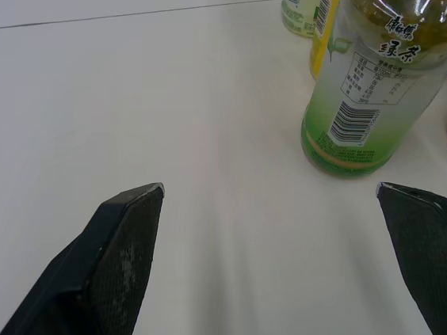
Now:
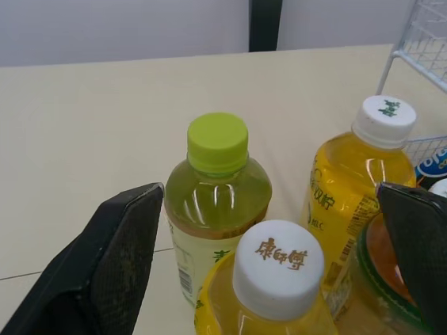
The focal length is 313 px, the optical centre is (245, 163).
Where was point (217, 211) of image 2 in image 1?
out of view
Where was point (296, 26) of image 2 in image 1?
out of view
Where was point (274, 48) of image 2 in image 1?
out of view
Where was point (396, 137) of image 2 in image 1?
out of view
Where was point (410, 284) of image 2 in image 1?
on the gripper
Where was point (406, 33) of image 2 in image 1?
out of view
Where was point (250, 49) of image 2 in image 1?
out of view
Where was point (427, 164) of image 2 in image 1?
out of view
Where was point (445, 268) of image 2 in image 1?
on the gripper
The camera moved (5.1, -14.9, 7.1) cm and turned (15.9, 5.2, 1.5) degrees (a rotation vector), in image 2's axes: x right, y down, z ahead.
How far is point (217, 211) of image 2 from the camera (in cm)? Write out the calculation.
Same point in image 1: out of view, so can't triangulate
Estimated depth ≈ 15.7 cm
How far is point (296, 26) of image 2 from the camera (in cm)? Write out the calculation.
Same point in image 1: out of view, so can't triangulate
Estimated depth ≈ 73.0 cm
